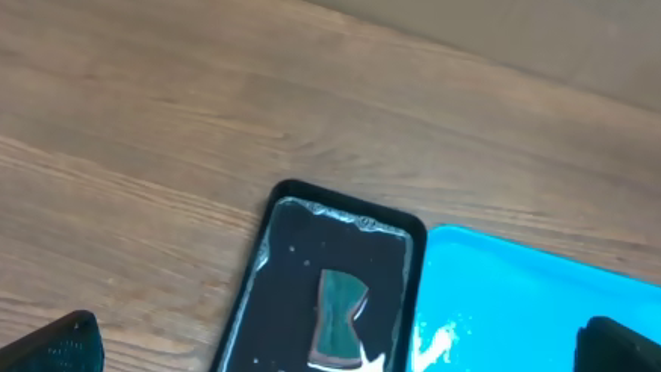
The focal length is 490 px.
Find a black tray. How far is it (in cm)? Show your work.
Location: (327, 230)
Endpoints: (235, 303), (408, 330)
Size in pixels = sqrt((408 - 235)**2 + (330 - 303)**2) = 175 px
Real size ~ 19.0 cm
Distance = focal length * real size / size in pixels = 490 * 19.0 / 175 = 53.2 cm
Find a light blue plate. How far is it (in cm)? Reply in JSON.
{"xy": [508, 300], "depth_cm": 58.2}
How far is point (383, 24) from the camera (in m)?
0.783
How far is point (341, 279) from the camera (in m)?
0.545
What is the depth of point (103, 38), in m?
0.670
